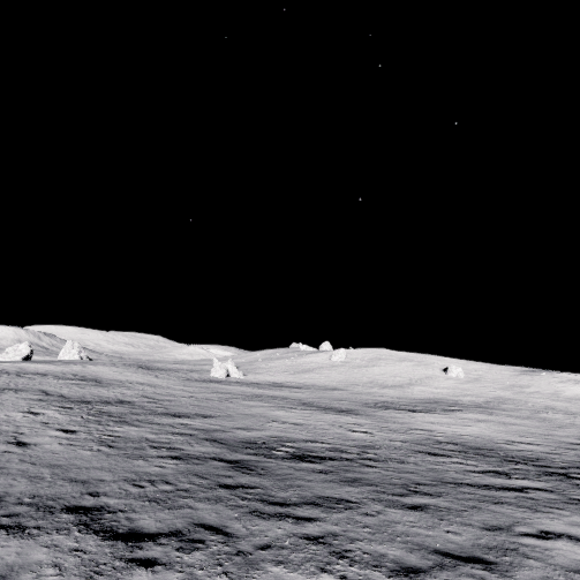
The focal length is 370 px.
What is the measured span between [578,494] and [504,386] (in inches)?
2230

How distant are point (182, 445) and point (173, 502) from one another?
6.91 m

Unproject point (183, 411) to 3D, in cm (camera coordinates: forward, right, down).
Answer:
(2732, -779, 921)

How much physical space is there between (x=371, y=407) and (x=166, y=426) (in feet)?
78.3

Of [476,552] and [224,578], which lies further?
[476,552]

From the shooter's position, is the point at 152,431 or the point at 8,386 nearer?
the point at 152,431

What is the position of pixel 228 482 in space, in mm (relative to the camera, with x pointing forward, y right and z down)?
(11903, -1969, 6389)

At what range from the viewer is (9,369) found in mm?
44724

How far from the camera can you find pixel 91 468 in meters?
12.3

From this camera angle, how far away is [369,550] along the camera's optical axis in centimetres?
795

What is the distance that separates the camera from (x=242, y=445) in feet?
57.3

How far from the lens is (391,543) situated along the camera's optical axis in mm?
8355

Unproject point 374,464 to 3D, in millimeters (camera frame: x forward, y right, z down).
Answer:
(15836, 3732, 7800)

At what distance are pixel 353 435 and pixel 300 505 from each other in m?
13.4

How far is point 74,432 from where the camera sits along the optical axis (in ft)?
56.7

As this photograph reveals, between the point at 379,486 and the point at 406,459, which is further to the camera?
the point at 406,459

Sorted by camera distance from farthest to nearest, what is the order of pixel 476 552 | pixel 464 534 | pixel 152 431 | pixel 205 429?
pixel 205 429 > pixel 152 431 > pixel 464 534 > pixel 476 552

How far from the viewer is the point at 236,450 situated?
16.4 metres

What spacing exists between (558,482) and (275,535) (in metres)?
13.9

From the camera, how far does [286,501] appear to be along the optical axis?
10622 mm

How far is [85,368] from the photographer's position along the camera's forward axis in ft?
178

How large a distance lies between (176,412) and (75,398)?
876 cm

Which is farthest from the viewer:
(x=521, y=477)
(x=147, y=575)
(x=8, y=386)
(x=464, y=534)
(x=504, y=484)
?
(x=8, y=386)
